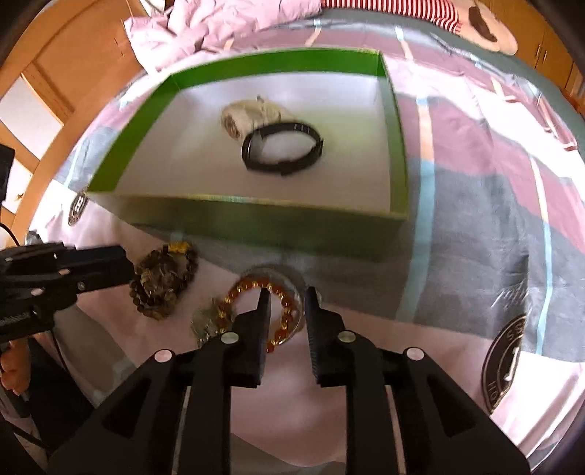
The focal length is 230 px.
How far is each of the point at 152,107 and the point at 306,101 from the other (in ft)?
0.642

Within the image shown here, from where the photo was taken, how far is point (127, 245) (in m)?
0.205

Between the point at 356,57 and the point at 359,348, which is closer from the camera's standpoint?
the point at 359,348

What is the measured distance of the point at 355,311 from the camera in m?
0.147

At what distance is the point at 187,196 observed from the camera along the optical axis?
119 millimetres

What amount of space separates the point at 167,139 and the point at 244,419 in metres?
0.328

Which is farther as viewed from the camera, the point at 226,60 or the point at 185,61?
the point at 185,61

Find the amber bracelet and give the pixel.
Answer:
[285,314]

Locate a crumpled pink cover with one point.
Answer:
[219,22]

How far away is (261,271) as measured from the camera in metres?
0.169

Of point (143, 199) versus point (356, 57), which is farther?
point (356, 57)

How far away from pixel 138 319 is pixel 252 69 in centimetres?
30.0

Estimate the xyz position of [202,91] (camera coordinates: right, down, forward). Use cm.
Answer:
(-12.0, -20.3, 24.7)

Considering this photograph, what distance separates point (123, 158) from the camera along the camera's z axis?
0.194 meters

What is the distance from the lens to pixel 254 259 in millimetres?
175

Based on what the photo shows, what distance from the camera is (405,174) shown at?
102mm

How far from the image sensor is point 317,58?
0.612 feet

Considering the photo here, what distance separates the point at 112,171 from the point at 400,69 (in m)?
0.424

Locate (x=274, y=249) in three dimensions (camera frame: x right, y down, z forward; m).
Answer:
(-0.011, 0.009, 0.175)
